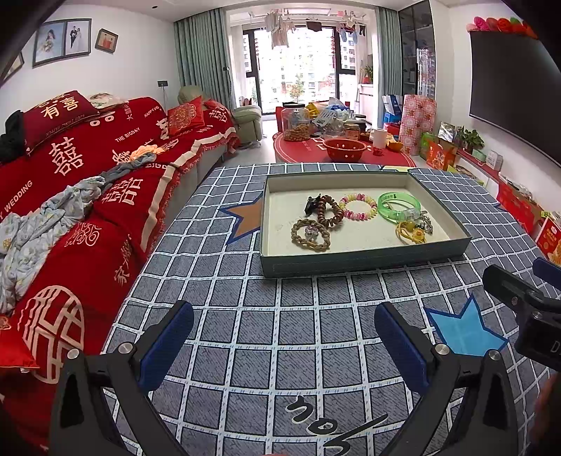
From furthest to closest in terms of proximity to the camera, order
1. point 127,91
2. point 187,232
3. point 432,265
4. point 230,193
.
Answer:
point 127,91 → point 230,193 → point 187,232 → point 432,265

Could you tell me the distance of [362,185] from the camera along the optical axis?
0.389 metres

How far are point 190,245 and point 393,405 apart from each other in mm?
318

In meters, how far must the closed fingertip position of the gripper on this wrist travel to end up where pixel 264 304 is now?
0.095

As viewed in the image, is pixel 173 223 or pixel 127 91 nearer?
pixel 173 223

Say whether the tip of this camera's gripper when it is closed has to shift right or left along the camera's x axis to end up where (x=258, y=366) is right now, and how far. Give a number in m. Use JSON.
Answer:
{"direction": "left", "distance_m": 0.021}

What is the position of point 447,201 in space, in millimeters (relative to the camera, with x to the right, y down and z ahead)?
(343, -79, 352)

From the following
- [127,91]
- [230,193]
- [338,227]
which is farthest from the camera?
[127,91]

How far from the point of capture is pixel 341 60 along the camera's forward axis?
329.1 centimetres

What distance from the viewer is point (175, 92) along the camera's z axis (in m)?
2.299

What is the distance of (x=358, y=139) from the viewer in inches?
43.29

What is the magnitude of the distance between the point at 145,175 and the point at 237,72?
11.102 ft

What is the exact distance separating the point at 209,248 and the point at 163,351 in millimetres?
235

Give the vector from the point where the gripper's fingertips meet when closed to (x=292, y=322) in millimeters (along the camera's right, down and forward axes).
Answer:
(10, 45, 68)

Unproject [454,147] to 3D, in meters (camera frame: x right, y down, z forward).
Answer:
(1.798, -0.963, 1.577)

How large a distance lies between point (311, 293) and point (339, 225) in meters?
0.122

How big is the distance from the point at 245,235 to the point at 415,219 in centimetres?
26.1

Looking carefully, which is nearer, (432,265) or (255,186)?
(432,265)

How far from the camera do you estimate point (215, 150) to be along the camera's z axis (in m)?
1.708

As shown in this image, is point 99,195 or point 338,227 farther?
point 99,195

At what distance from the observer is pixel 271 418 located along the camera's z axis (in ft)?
0.421

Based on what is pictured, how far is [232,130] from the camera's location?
200.6 cm

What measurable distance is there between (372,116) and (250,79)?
103.30 inches

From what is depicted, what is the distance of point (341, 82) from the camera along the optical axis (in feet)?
11.916

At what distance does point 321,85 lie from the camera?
145.73 inches

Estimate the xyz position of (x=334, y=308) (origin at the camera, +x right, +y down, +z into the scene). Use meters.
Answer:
(0.052, 0.070, 0.207)

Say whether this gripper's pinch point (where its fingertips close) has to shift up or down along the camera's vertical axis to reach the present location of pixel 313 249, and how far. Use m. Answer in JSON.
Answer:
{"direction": "up", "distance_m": 0.023}
